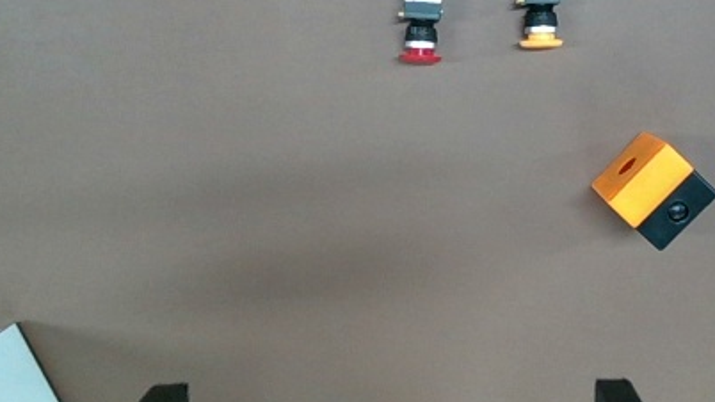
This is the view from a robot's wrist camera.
gripper aperture needed for the orange-and-black block seen at x=650, y=184? No need to be exact.
Answer:
4 inches.
